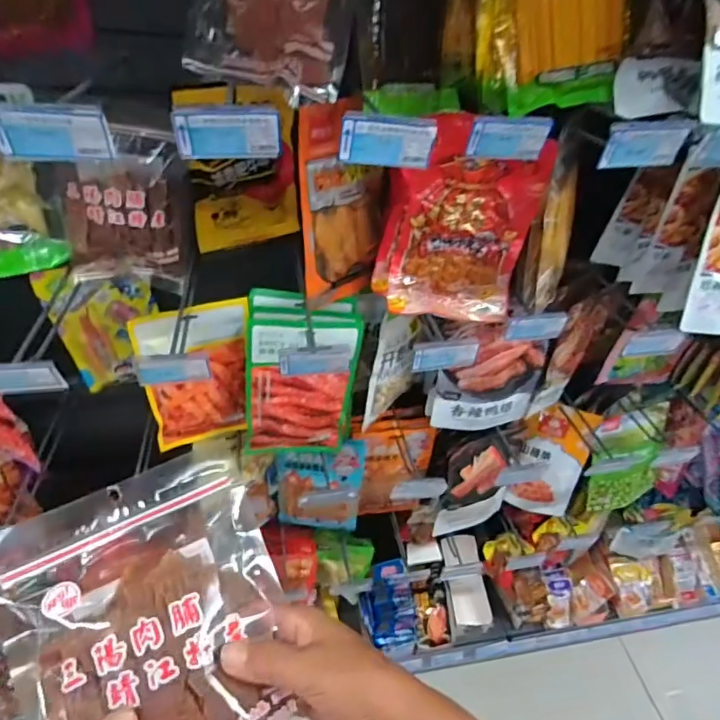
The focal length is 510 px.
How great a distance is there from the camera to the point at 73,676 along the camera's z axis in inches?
12.56

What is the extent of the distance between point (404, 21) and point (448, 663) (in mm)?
1296

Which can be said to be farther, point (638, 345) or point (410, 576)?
point (410, 576)

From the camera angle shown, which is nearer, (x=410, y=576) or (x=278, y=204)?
(x=278, y=204)

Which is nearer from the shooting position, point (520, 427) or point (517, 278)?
point (517, 278)

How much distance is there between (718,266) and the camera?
65.9 centimetres

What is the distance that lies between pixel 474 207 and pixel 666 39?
25.4cm

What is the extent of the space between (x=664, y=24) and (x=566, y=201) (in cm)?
20.3

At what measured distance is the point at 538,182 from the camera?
0.611m

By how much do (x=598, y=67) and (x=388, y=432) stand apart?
62.7 cm

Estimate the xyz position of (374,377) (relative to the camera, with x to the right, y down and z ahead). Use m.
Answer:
(0.022, 0.027, 0.786)

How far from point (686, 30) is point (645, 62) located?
0.045 m

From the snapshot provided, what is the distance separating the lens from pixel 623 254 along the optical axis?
80.6 cm

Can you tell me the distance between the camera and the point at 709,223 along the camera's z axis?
641 mm

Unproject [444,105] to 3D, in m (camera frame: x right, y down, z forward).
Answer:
(0.107, -0.324, 0.646)

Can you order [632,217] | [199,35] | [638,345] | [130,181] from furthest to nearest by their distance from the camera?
1. [632,217]
2. [638,345]
3. [130,181]
4. [199,35]

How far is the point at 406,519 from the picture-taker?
1.194 m

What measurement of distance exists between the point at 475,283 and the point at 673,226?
0.292 metres

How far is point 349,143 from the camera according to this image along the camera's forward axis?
44.5 centimetres

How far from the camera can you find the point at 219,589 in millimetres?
356

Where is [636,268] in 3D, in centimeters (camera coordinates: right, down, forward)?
(42.3, -13.9, 77.5)

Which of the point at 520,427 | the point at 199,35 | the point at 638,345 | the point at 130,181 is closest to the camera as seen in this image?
the point at 199,35

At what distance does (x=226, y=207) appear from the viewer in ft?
2.527
